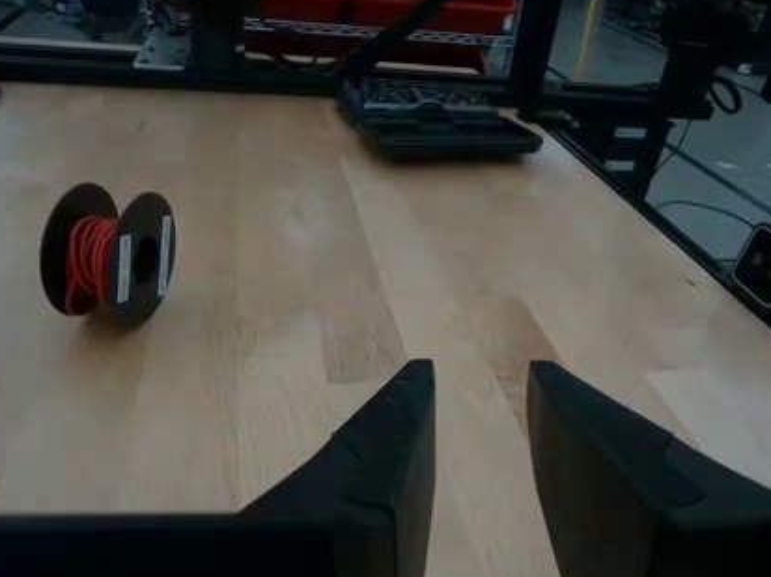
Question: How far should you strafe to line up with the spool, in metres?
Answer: Left: 0.153 meters.

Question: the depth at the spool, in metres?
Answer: 0.297 meters.

